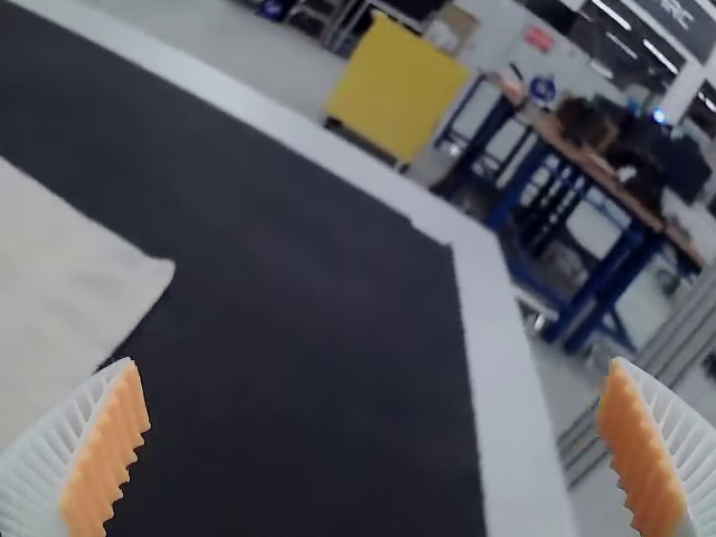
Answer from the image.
Prompt: i need the depth for point (124, 307)
I need it in inches.
Response: 16.1 inches

Prompt: So which is further, point (243, 479) or point (398, 251)?
Response: Point (398, 251)

Prompt: Give me the depth of point (363, 346). I need it in inches.
Response: 22.3 inches

Prompt: So how far away from us is point (276, 163) in this picture? I need it in inches.
Response: 32.3 inches

Prompt: Give me the depth of point (91, 216). I need it in inches.
Response: 18.5 inches

Prompt: How far off is point (272, 272) from whoever took this picture? I need it in inches.
Response: 22.8 inches

